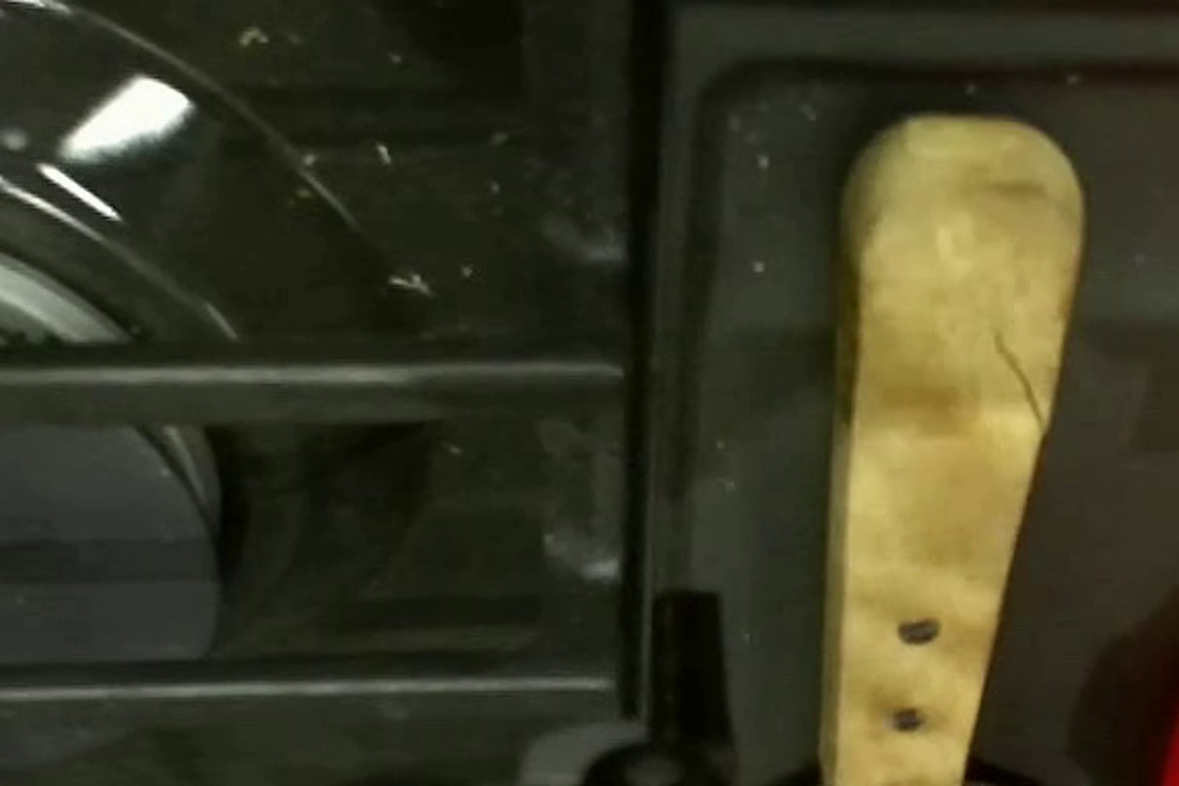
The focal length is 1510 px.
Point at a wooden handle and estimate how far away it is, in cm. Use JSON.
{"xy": [959, 186], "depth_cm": 17.1}
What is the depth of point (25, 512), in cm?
21.8
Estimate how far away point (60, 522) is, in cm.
21.9
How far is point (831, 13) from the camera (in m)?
0.162
